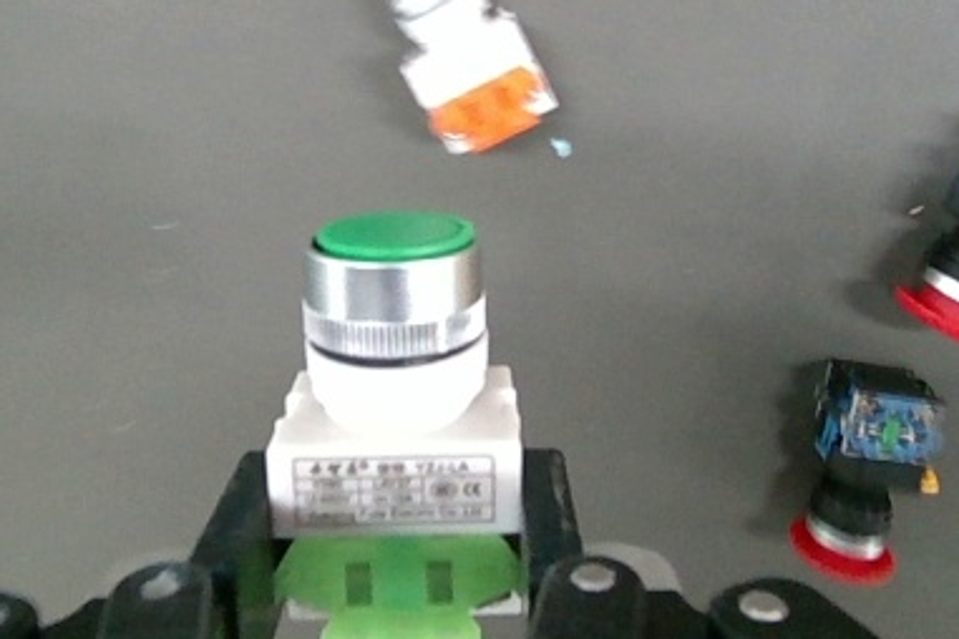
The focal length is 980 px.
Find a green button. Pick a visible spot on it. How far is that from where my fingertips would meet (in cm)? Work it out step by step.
Where the fingertips would meet: at (404, 547), depth ~ 16.4 cm
Green button: at (388, 232), depth ~ 15.0 cm
Ahead = object depth - fingertip depth = 15.0 - 16.4 = -1.4 cm
Right of the fingertips ~ -0.1 cm
Down from the fingertips ~ -5.4 cm
Straight-line distance = sqrt(ahead**2 + right**2 + down**2) = sqrt((-1.4)**2 + (-0.1)**2 + (-5.4)**2) = 5.6 cm
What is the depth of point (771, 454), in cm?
37.8
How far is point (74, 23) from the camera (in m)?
0.329
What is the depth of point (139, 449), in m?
0.379
